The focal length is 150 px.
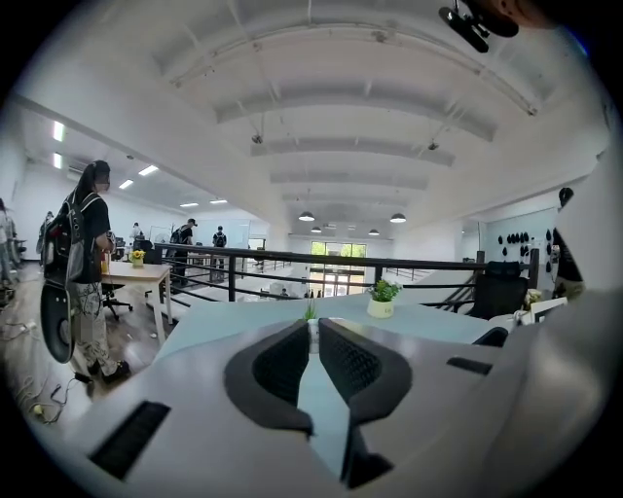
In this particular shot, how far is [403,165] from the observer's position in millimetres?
3487

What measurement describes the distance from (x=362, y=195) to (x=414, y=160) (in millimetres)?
2159

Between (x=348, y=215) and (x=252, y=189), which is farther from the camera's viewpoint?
(x=348, y=215)

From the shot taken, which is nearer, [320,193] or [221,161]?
[221,161]

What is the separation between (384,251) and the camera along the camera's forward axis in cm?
591.1

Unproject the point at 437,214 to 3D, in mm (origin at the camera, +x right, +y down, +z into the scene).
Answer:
(3993, -1099, 3852)

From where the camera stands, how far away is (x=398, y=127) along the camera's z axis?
7.565 ft

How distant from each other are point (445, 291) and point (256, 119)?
185.05 inches

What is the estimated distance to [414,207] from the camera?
15.764 feet

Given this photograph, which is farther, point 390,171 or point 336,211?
point 336,211

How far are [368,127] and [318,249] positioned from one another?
186.14 inches

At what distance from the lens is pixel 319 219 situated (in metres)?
6.11

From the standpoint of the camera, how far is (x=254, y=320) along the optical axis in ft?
1.66

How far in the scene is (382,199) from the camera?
197.16 inches

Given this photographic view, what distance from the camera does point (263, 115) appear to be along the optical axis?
6.980 feet

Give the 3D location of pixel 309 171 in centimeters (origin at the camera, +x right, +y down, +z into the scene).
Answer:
(-12.0, -244.3, 436.3)

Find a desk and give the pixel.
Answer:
(136,277)

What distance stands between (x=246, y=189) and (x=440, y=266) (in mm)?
4194
